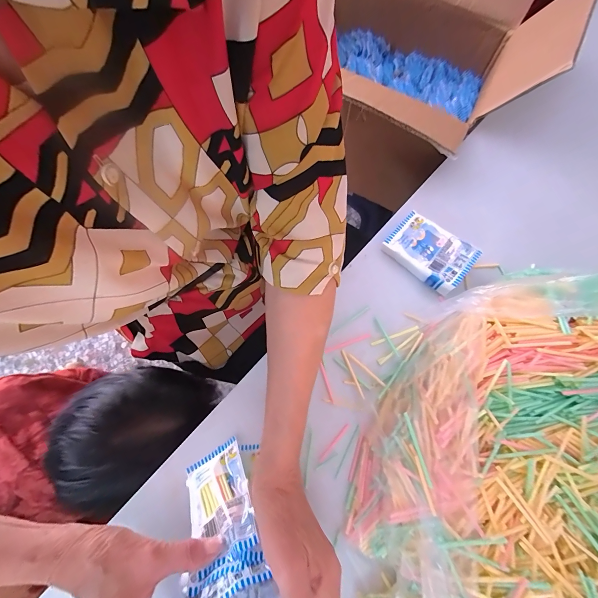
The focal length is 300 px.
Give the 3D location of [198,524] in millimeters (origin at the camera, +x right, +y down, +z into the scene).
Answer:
(-95, 213, 287)

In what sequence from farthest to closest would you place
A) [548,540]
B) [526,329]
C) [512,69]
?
[512,69] > [526,329] > [548,540]

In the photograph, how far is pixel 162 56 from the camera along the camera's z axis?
0.521 ft

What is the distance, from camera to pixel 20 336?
0.698 ft

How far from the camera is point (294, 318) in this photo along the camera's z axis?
0.259 metres

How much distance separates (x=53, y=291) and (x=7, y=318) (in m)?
0.028

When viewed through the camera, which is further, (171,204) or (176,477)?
(176,477)

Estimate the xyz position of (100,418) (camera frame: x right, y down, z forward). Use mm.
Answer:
(-238, 144, 364)

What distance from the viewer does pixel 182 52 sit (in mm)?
159

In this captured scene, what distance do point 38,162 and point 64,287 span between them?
0.077m

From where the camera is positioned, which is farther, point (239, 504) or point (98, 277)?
point (239, 504)

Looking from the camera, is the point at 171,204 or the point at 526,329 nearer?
the point at 171,204

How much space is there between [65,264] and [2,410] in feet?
1.383

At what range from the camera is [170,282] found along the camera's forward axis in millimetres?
265

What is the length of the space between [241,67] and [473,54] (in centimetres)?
68.4

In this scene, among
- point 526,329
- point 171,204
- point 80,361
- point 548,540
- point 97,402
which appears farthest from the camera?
point 80,361

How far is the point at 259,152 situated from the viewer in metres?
0.213

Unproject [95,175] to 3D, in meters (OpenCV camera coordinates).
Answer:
(-0.125, -0.076, 0.187)

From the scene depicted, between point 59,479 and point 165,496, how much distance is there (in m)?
0.151

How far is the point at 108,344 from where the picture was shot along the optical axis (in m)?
1.039

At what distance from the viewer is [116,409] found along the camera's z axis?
36.9 centimetres

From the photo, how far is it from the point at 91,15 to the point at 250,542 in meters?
0.356

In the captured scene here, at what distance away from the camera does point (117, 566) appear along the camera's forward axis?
0.232m
